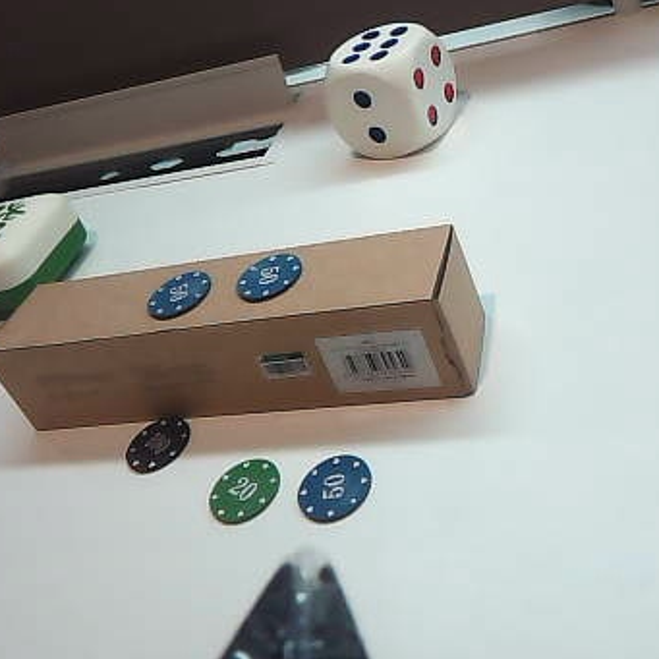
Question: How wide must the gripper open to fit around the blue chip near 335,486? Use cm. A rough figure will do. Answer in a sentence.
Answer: For the blue chip near 335,486, the width is 4 cm.

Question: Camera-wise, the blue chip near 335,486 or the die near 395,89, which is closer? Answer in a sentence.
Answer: Comparing the blue chip near 335,486 with the die near 395,89, the nearer to the camera is the blue chip.

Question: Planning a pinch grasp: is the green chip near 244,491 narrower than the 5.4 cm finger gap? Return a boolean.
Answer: true

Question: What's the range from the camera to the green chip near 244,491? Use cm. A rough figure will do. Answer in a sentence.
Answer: The z-distance from the camera to the green chip near 244,491 is 46 cm.

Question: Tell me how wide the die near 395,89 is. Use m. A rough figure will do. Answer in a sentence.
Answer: The die near 395,89 measures 0.11 m across.

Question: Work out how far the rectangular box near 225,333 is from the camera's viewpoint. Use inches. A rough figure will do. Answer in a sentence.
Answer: Looking through the camera, the rectangular box near 225,333 is about 19 in away.

